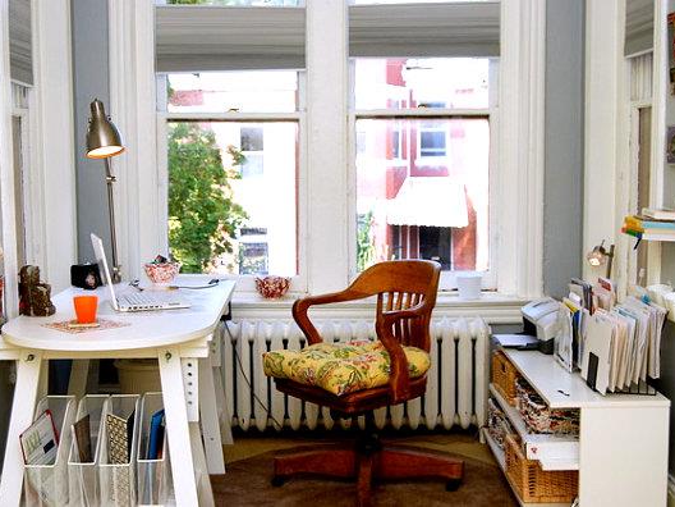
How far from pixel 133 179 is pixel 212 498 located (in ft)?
5.15

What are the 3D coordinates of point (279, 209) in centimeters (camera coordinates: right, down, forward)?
(-26, -20, 502)

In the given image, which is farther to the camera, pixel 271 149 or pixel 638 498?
pixel 271 149

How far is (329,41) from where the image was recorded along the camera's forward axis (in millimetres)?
4840

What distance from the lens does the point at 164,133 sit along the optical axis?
4942mm

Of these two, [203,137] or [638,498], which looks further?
[203,137]

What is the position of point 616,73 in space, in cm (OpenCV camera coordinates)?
(112, -72, 451)

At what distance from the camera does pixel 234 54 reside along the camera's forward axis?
4.88 metres

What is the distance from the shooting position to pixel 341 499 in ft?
13.5

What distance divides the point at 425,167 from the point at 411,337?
3.00ft

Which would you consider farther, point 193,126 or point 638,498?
point 193,126

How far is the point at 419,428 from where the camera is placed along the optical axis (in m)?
4.96

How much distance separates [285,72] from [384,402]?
1671 mm

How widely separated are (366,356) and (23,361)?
1264mm

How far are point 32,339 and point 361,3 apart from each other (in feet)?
7.63

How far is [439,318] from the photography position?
4910 millimetres

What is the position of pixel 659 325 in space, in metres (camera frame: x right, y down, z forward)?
(1.07, 0.24, 3.73)

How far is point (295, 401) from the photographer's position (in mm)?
4853

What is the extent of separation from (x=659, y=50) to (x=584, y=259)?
3.92ft

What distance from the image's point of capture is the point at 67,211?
4.72m

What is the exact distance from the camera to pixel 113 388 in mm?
4915
